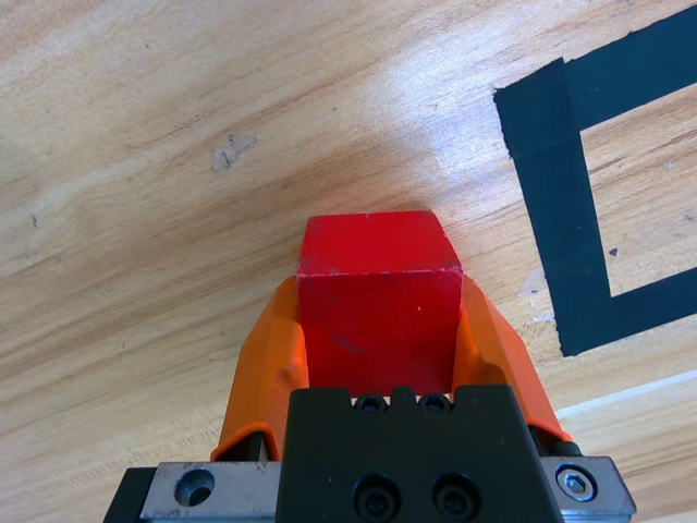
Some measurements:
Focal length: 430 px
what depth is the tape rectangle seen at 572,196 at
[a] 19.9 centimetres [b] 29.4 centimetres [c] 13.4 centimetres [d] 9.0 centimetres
c

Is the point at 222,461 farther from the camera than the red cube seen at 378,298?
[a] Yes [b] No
b

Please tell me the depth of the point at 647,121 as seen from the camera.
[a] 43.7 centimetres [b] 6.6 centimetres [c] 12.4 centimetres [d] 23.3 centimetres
c

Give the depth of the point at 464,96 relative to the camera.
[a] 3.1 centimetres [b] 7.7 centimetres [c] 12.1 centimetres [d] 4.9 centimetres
c

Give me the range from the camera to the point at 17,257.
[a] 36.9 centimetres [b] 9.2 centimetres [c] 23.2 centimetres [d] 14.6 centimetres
d

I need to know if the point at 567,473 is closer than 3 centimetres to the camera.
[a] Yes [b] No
b

